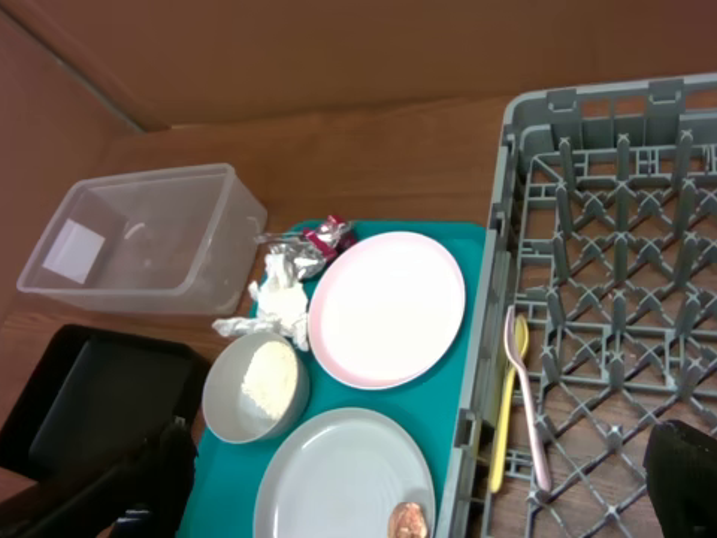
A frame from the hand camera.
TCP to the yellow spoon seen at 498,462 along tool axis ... 22.9 cm
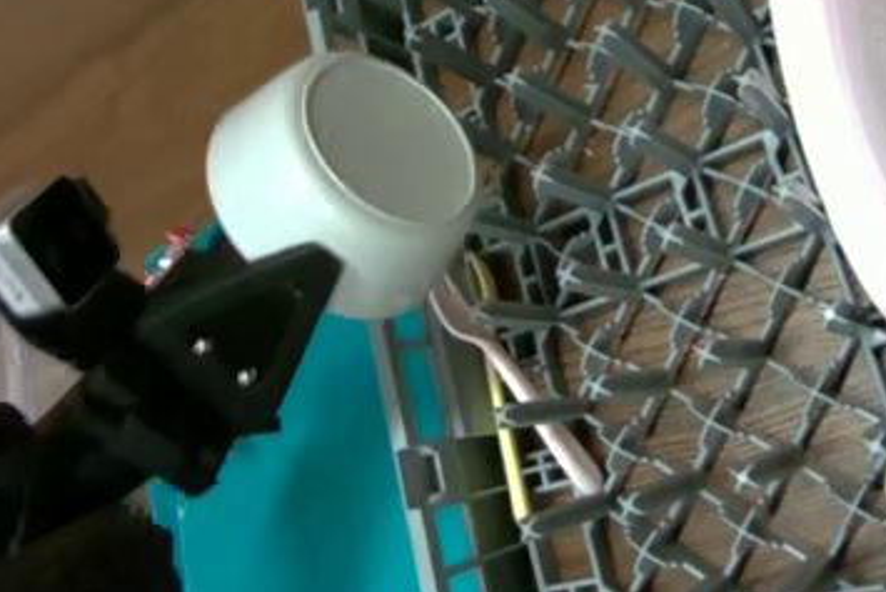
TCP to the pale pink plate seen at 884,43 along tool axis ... 26.6 cm
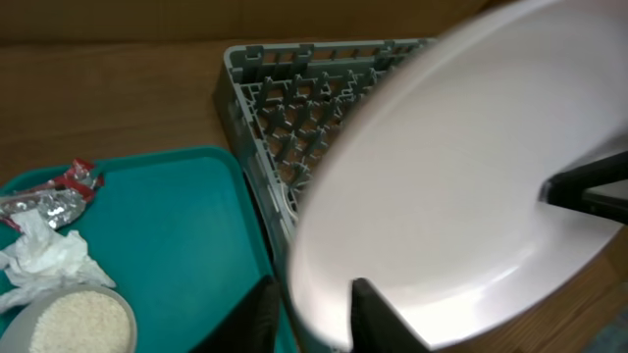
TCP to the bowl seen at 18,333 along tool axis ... 15.2 cm
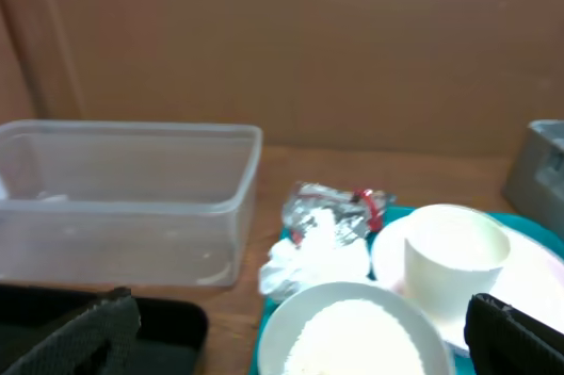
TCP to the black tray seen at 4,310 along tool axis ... 13.1 cm
